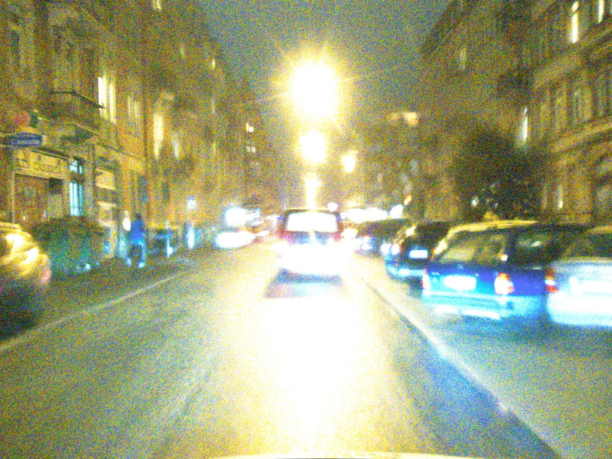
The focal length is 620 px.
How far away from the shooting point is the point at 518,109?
1359 inches

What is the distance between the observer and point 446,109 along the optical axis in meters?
53.1

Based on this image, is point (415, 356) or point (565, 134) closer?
point (415, 356)

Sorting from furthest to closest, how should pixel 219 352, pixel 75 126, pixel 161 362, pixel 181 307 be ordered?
pixel 75 126, pixel 181 307, pixel 219 352, pixel 161 362

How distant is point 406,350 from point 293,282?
915 centimetres

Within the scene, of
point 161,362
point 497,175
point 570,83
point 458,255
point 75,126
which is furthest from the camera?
point 497,175

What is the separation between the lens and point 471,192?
3137cm

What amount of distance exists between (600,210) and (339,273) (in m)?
14.5

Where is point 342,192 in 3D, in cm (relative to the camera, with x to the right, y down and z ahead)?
(382, -372, 6458)

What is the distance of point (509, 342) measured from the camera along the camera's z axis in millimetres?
7899

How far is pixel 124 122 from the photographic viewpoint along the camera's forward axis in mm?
26978

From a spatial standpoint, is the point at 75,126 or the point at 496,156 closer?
the point at 75,126

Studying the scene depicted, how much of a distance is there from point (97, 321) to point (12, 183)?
884cm

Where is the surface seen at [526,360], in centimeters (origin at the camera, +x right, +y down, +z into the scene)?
(242, 138, 674)

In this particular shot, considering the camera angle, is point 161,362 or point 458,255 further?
point 458,255

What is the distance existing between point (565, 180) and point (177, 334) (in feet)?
81.3

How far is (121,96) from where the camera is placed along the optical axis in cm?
2659

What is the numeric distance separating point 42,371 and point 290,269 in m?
10.6

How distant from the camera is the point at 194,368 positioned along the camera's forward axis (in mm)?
6823

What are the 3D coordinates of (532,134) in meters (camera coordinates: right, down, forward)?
(11.97, -4.79, 32.36)

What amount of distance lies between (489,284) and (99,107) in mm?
17254

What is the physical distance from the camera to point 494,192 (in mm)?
30320

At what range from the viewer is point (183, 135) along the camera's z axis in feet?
126
